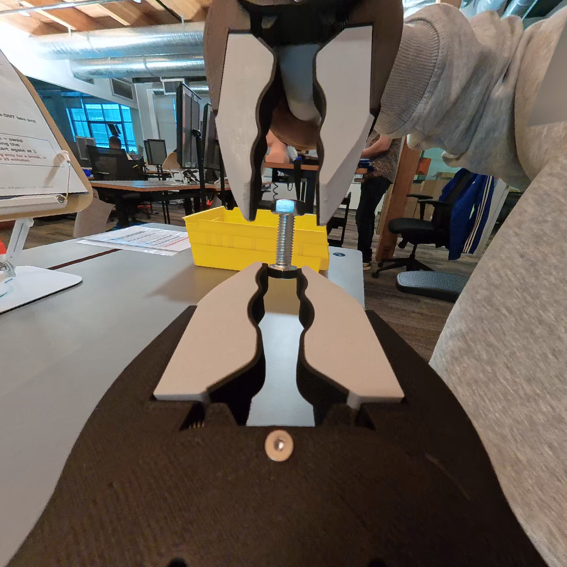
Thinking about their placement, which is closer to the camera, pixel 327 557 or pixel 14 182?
pixel 327 557

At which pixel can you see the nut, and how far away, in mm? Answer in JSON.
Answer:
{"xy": [282, 270], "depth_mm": 132}

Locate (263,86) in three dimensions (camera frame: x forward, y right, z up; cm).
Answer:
(12.2, -1.0, 10.1)

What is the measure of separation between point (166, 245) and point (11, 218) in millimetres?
331

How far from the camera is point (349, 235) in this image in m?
4.071

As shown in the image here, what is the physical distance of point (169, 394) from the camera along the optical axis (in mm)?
64

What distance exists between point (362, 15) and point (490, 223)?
4.203 metres

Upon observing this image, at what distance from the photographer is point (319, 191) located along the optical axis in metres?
0.122

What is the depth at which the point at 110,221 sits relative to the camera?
13.015 ft

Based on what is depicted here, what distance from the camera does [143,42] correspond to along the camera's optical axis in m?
4.137

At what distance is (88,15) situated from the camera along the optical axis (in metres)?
4.341

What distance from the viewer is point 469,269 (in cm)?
287.6

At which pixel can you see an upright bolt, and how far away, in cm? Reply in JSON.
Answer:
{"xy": [285, 236], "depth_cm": 12.9}

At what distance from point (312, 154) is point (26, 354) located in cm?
180.9

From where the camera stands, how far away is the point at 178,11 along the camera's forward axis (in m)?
3.931

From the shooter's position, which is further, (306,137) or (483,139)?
(483,139)

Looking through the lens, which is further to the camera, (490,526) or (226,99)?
(226,99)

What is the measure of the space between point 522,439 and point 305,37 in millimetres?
283

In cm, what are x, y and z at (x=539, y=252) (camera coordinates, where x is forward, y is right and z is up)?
(18.0, 19.3, 2.3)

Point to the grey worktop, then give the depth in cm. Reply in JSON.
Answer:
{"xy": [92, 322], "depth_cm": 31.8}
